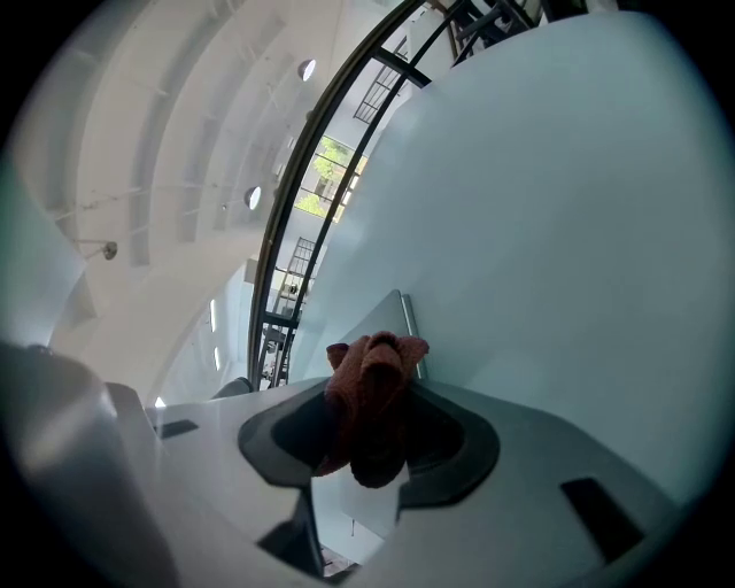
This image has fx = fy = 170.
[request] Taking depth into account, what's the distance between the notebook near (374, 326) and the point at (454, 151)?
[reply] 20 centimeters
[request] quick q: the cloth near (370, 397) farther from cam than the point at (454, 151)? Write 1 for yes and 0 for no.
[reply] 0
[request] Compared with the notebook near (374, 326), is the point at (342, 262) farther from the camera? Write 1 for yes and 0 for no.
[reply] 1
[request] In this picture, how far from the camera is the point at (353, 301)?
[reply] 27 centimeters
[request] Find the distance between the point at (242, 230) and the camera.
[reply] 444 centimeters
[request] How far does the camera sit from the point at (342, 276)?
[reply] 36 centimeters
[request] In terms of distance to the camera, which is greater: the point at (376, 165) or the point at (485, 392)?
[reply] the point at (376, 165)
[request] What distance separates the point at (342, 276) from the cloth near (370, 397)?
[reply] 31 centimeters
